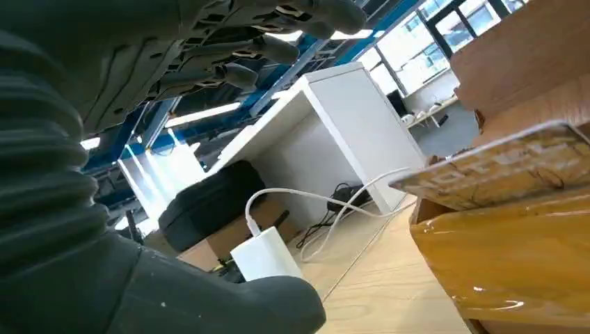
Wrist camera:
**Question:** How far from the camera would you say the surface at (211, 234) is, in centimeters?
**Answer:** 53.1

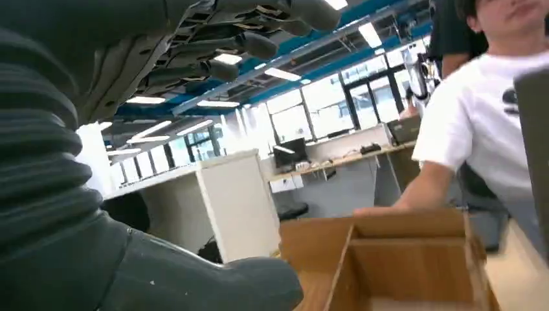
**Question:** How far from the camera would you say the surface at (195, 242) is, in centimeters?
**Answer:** 65.7

